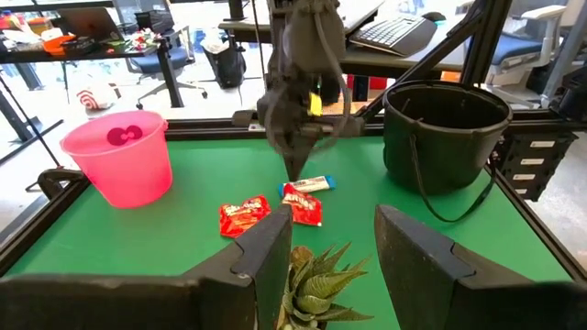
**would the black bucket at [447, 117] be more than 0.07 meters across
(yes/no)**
Yes

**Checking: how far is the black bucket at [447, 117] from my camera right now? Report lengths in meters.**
0.521 meters

